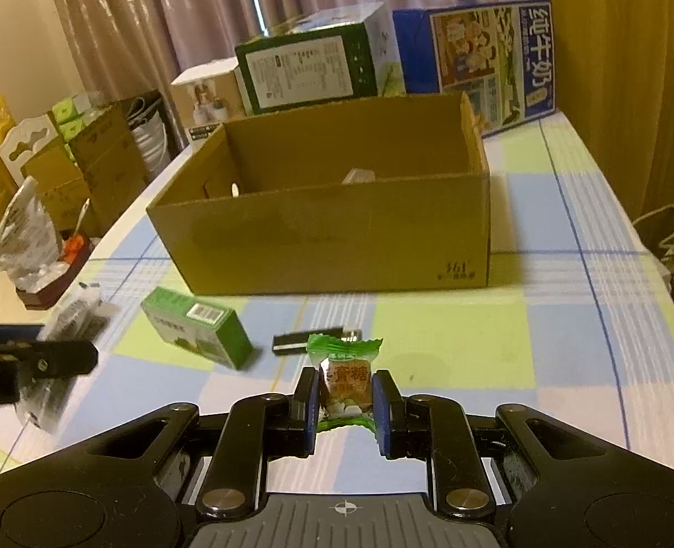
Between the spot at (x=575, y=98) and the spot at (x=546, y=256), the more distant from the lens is the spot at (x=575, y=98).
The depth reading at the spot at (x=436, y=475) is 0.063 m.
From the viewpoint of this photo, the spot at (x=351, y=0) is 1.303 m away.
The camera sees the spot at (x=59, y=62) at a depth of 1.567 m.
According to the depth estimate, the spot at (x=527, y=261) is 0.411 m from the camera.
